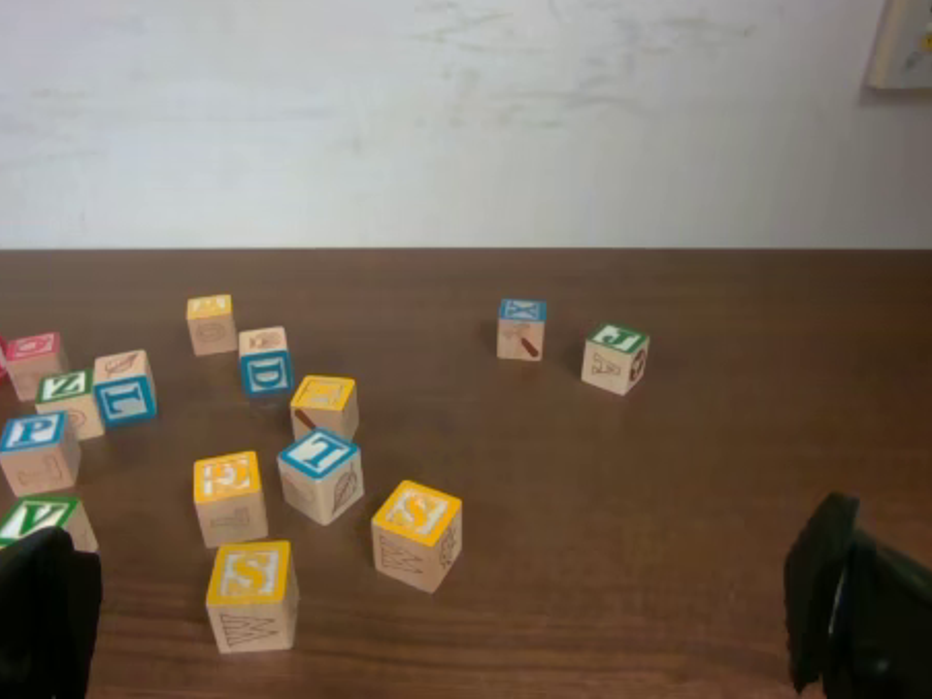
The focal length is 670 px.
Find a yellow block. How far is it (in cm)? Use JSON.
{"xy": [417, 514], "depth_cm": 29.3}
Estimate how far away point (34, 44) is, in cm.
58.1
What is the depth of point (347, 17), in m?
0.556
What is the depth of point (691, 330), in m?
0.506
